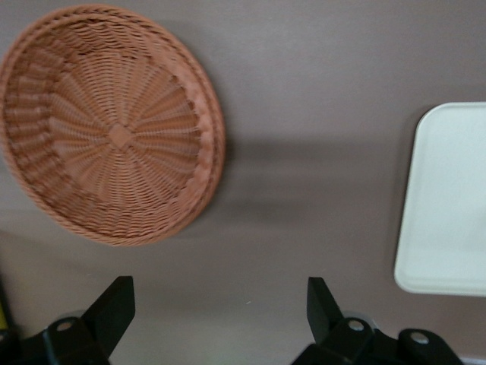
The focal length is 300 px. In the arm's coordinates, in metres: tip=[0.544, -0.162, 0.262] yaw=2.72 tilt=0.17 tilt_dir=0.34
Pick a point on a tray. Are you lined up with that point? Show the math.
Tray: pixel (448, 205)
Where the gripper would land: (257, 171)
Gap right in the picture ≈ 0.257 m
Gap up in the picture ≈ -0.043 m
Picture right, in the arm's axes = (cos(yaw), sin(yaw)) = (cos(2.72), sin(2.72)) = (-0.912, 0.409)
Picture up, in the arm's axes = (-sin(yaw), cos(yaw)) = (-0.409, -0.912)
Move = gap right · picture right + gap up · picture up = 0.257 · (-0.912, 0.409) + (-0.043) · (-0.409, -0.912) = (-0.217, 0.144) m
New position = tip + move = (0.544, -0.162) + (-0.217, 0.144) = (0.327, -0.018) m
Distance to move = √((-0.217)² + 0.144²) = 0.260 m
Lined up (within 0.02 m)? 0.260 ≥ 0.02, so no
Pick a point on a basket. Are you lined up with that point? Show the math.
Basket: pixel (110, 122)
Where the gripper would land: (257, 171)
Gap right in the picture ≈ -0.198 m
Gap up in the picture ≈ 0.071 m
Picture right, in the arm's axes = (cos(yaw), sin(yaw)) = (cos(2.72), sin(2.72)) = (-0.912, 0.409)
Picture up, in the arm's axes = (-sin(yaw), cos(yaw)) = (-0.409, -0.912)
Move = gap right · picture right + gap up · picture up = -0.198 · (-0.912, 0.409) + 0.071 · (-0.409, -0.912) = (0.152, -0.146) m
New position = tip + move = (0.544, -0.162) + (0.152, -0.146) = (0.696, -0.308) m
Distance to move = √(0.152² + (-0.146)²) = 0.211 m
Lined up (within 0.02 m)? 0.211 ≥ 0.02, so no
